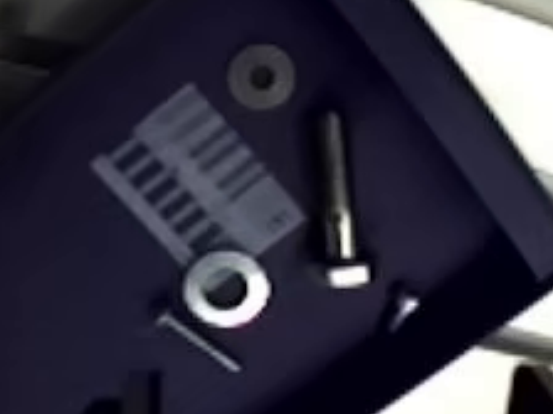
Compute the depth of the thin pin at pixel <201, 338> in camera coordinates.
About 27.0 centimetres

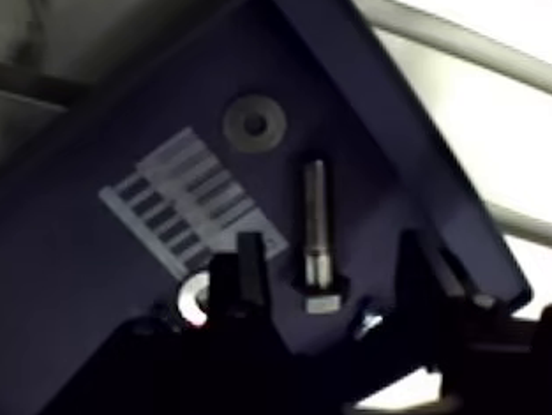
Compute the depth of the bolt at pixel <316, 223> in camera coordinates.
About 19.6 centimetres

